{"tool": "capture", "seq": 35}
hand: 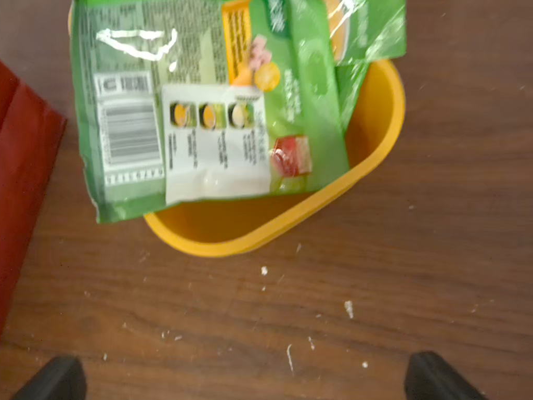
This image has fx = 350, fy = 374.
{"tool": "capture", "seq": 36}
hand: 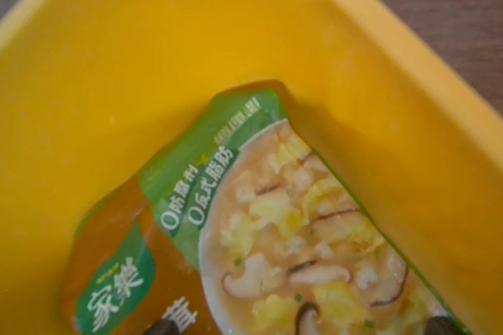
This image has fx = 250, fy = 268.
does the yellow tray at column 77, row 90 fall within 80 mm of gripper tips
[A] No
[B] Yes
[A]
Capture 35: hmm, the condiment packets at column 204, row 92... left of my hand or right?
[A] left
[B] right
[A]
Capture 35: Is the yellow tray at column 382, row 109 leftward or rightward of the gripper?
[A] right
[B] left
[A]
